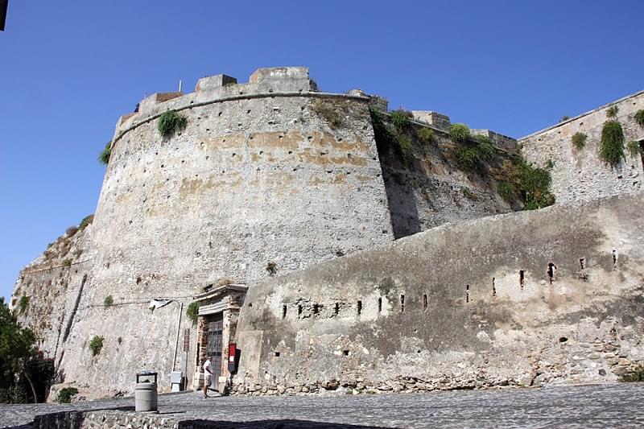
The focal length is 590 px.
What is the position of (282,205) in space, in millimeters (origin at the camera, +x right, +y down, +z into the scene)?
(-1120, -254, 16828)

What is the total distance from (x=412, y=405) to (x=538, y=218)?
3.52 metres

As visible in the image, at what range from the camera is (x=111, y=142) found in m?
22.8

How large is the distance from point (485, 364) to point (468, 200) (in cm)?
1144

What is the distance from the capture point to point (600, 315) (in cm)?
796

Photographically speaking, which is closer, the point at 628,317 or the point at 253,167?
the point at 628,317

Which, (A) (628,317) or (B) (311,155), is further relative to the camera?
(B) (311,155)

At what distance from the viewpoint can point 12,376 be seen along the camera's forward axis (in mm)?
21031

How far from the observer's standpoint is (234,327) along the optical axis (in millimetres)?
13984

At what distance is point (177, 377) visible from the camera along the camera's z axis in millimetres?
15086

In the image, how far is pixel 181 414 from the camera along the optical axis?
8086 mm

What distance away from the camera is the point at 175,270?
17234 mm

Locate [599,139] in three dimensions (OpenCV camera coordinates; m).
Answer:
(9.44, -2.55, 19.98)

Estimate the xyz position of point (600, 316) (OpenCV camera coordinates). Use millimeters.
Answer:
(3772, 1386, 7957)

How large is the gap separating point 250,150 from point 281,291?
6.20 m

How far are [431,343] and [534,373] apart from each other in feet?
5.90

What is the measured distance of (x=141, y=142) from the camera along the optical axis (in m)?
20.1

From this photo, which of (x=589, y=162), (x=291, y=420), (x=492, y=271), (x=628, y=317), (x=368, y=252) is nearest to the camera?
(x=291, y=420)

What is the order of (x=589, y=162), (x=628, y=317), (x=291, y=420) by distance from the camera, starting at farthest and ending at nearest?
(x=589, y=162)
(x=628, y=317)
(x=291, y=420)

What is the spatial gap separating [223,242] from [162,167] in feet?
12.9

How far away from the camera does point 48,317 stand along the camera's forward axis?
23.7 metres

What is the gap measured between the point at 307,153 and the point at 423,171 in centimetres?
420
